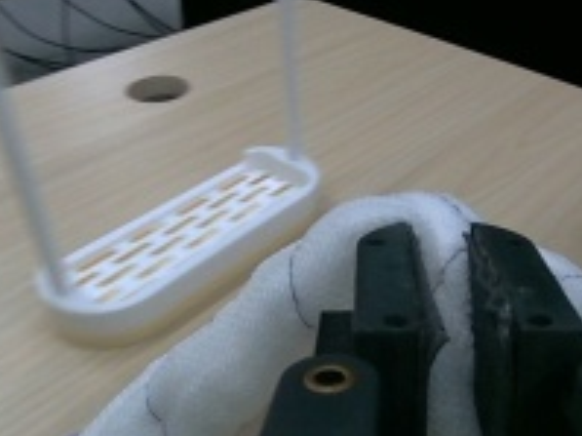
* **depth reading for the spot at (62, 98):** 524 mm
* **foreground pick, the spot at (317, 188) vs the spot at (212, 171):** the spot at (317, 188)
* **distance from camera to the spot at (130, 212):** 399 mm
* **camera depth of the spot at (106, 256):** 350 mm
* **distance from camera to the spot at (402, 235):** 110 mm
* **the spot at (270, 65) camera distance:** 567 mm
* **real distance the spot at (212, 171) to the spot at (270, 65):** 171 mm
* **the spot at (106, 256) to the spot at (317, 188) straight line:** 120 mm
